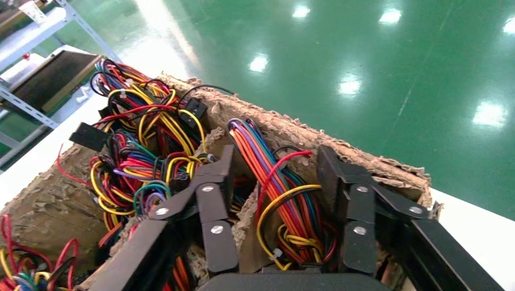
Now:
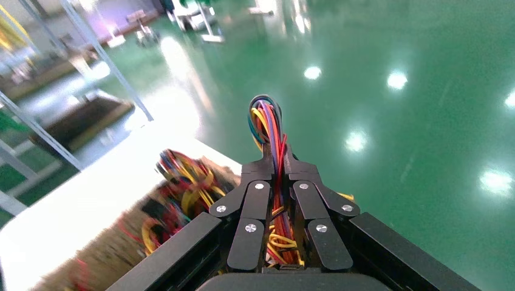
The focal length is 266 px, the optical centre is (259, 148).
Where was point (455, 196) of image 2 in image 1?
[455, 124]
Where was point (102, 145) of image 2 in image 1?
[78, 102]
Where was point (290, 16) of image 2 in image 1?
out of view
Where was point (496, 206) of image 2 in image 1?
[496, 131]
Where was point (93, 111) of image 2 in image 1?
[63, 68]
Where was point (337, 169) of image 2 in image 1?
[332, 108]
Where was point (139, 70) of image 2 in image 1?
[111, 22]
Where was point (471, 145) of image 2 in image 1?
[473, 70]
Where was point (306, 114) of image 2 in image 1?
[296, 53]
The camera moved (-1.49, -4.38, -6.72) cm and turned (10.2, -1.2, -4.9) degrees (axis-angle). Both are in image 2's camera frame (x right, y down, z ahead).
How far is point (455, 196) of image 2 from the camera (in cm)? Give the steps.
In image 1: (455, 124)
Lens distortion: small
Without the rotation = (455, 124) rotated by (-10.2, 1.2, 4.9) degrees = (464, 189)
Disparity in x = 464 − 455 = 9 px, too small to triangulate
Estimated depth ≈ 118.0 cm
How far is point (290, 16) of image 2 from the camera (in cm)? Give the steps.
In image 1: out of view, so can't triangulate
Estimated depth ≈ 334.1 cm
